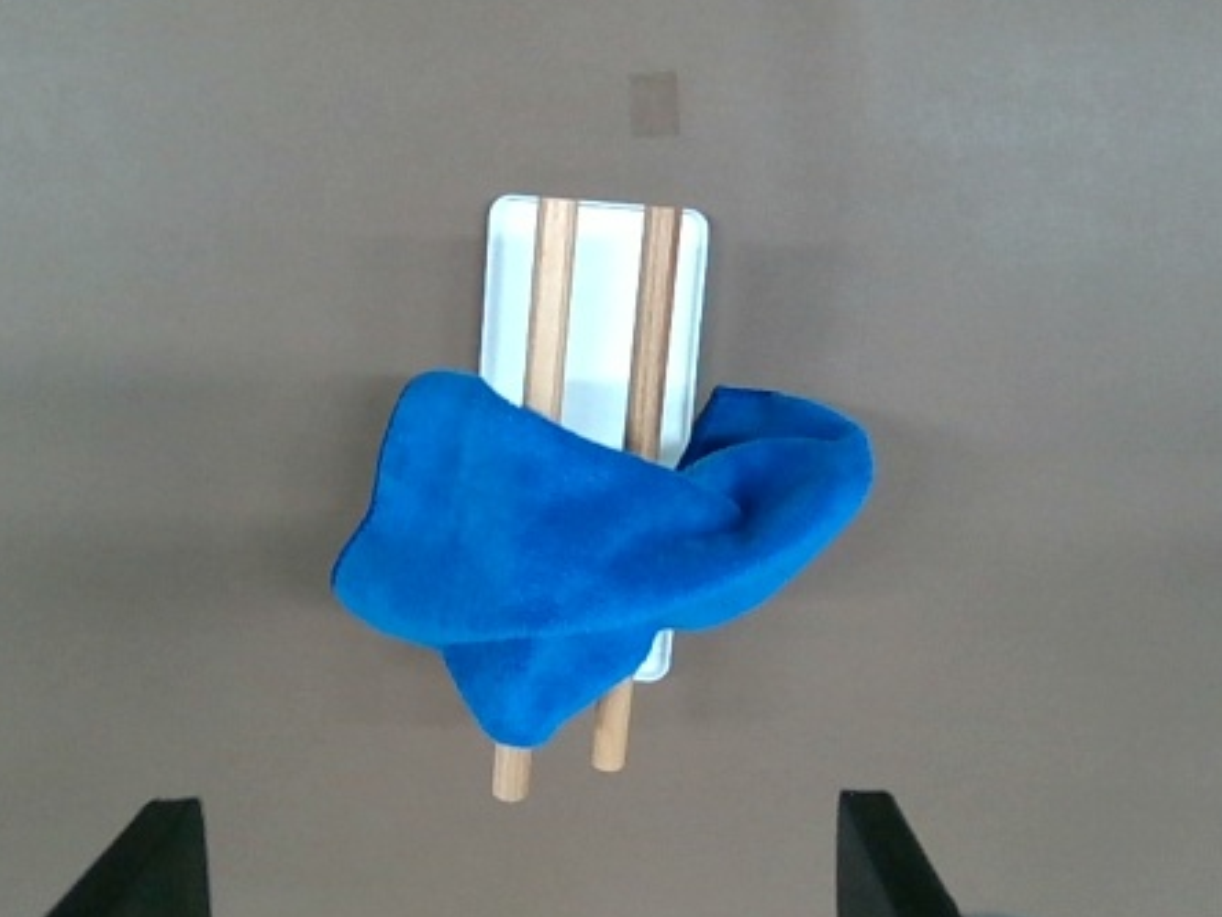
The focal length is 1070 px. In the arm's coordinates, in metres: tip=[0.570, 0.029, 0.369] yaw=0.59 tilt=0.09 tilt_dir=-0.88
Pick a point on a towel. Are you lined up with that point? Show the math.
Towel: pixel (587, 538)
Going straight down, the gripper lands at: (561, 471)
Gap right in the picture ~ 0.009 m
Gap up in the picture ~ -0.023 m
Picture right, in the arm's axes = (cos(yaw), sin(yaw)) = (cos(0.59), sin(0.59)) = (0.831, 0.556)
Picture up, in the arm's axes = (-sin(yaw), cos(yaw)) = (-0.556, 0.831)
Move = gap right * picture right + gap up * picture up = 0.009 * (0.831, 0.556) + (-0.023) * (-0.556, 0.831) = (0.020, -0.014) m
Target = tip + move = (0.570, 0.029) + (0.020, -0.014) = (0.590, 0.015) m
Distance to move = sqrt(0.020**2 + (-0.014)**2) = 0.024 m
Lined up (within 0.02 m)? 0.024 >= 0.02, so no
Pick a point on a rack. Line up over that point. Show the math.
Rack: pixel (593, 276)
Going straight down, the gripper lands at: (561, 471)
Gap right in the picture ~ 0.013 m
Gap up in the picture ~ 0.068 m
Picture right, in the arm's axes = (cos(yaw), sin(yaw)) = (cos(0.59), sin(0.59)) = (0.831, 0.556)
Picture up, in the arm's axes = (-sin(yaw), cos(yaw)) = (-0.556, 0.831)
Move = gap right * picture right + gap up * picture up = 0.013 * (0.831, 0.556) + 0.068 * (-0.556, 0.831) = (-0.027, 0.064) m
Target = tip + move = (0.570, 0.029) + (-0.027, 0.064) = (0.543, 0.093) m
Distance to move = sqrt((-0.027)**2 + 0.064**2) = 0.069 m
Already lined up (within 0.02 m)? 0.069 >= 0.02, so no
